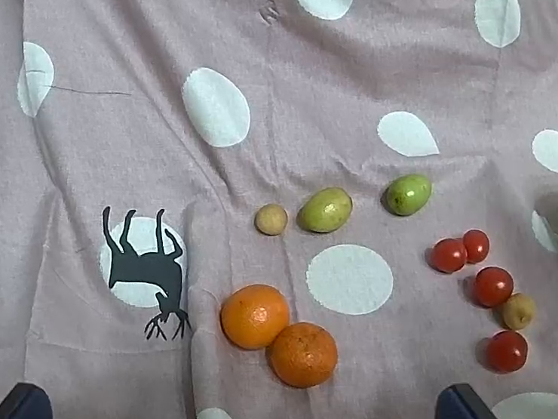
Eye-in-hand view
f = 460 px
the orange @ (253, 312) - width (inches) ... 1.8
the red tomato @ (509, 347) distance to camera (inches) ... 10.7
